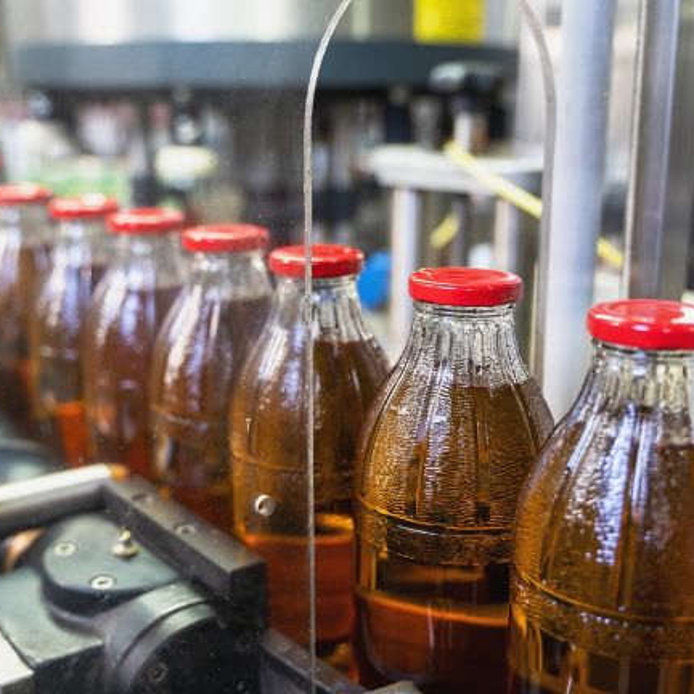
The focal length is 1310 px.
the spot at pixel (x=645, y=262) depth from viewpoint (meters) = 0.649
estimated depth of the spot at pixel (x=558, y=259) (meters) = 0.634
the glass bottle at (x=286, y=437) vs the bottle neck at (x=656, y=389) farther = glass bottle
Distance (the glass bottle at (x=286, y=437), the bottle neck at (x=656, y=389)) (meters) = 0.188
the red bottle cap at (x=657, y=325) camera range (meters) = 0.482
